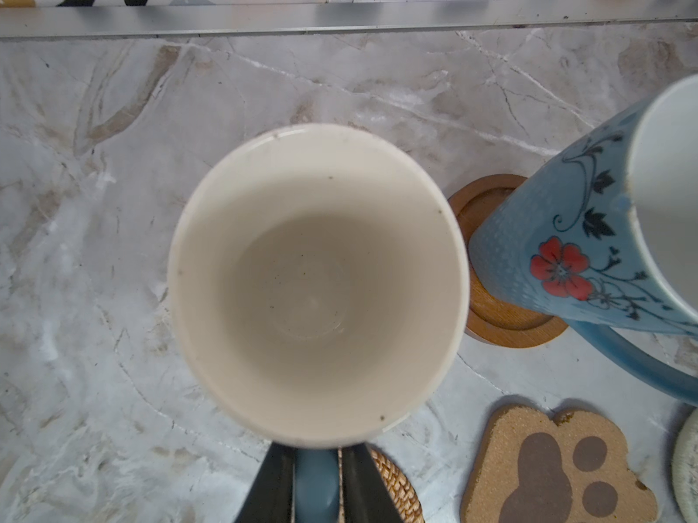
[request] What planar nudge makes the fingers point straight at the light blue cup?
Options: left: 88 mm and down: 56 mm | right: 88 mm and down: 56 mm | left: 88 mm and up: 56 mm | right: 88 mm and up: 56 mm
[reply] right: 88 mm and up: 56 mm
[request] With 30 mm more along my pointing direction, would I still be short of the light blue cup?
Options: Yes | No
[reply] No
